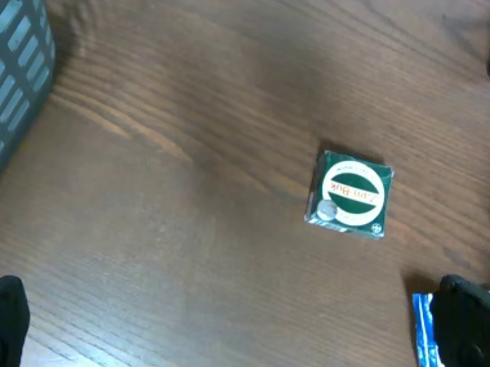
[INFO] the green packet aperture needed: 6.3 cm
